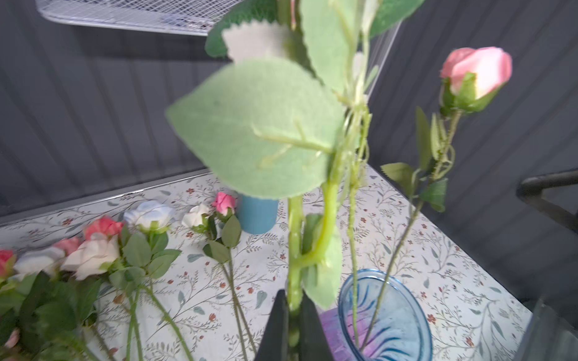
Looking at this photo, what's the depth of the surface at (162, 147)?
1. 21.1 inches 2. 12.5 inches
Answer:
1
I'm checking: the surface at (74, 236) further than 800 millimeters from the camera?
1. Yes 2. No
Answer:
2
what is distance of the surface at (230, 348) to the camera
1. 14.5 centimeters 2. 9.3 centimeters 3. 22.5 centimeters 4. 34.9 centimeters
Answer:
4
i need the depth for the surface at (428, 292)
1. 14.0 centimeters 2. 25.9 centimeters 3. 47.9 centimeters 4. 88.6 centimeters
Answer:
3
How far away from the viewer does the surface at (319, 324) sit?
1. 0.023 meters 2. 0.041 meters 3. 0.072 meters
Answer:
3
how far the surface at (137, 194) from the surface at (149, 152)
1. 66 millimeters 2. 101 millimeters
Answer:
2
